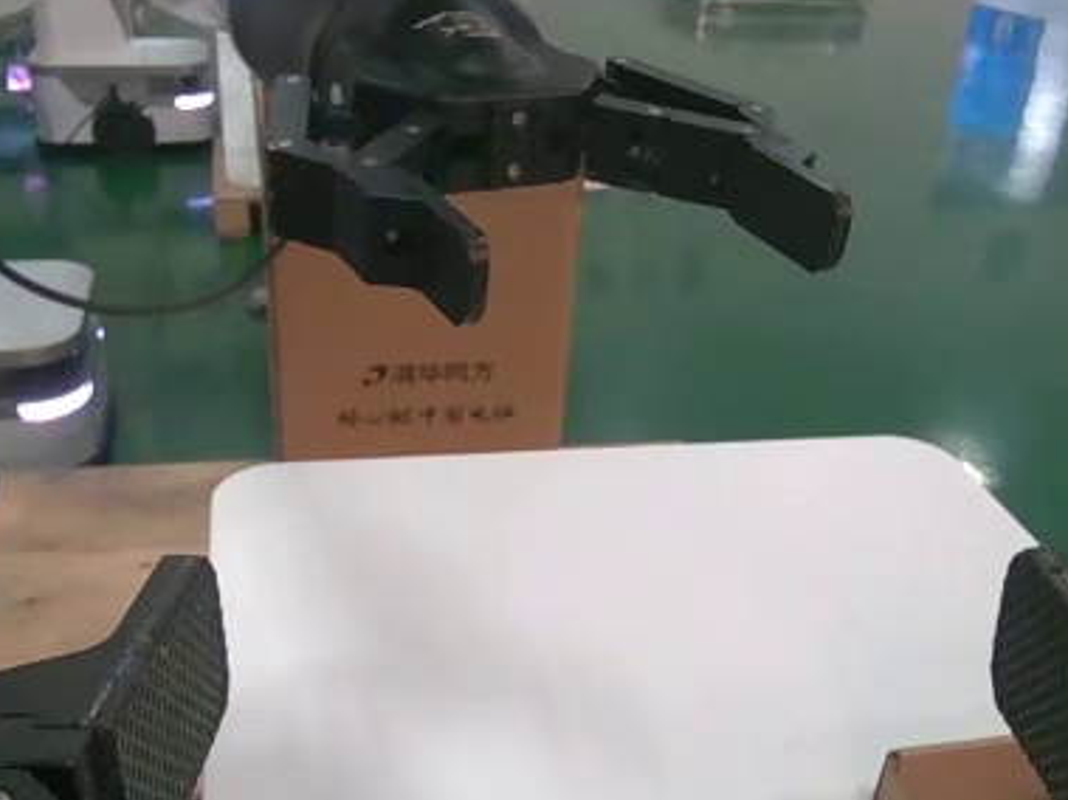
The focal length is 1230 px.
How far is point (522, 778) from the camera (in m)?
0.668
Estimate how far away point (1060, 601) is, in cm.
13.2
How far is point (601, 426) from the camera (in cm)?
285.5
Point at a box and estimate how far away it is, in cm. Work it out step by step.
Pixel: (398, 381)
Edges: (273, 328), (574, 314)
Size in pixels = sqrt((574 - 273)^2 + (328 - 314)^2) = 301 px
Physical size: about 43.2 cm
Distance = focal length * physical size / size in pixels = 1230 * 43.2 / 301 = 176.5 cm
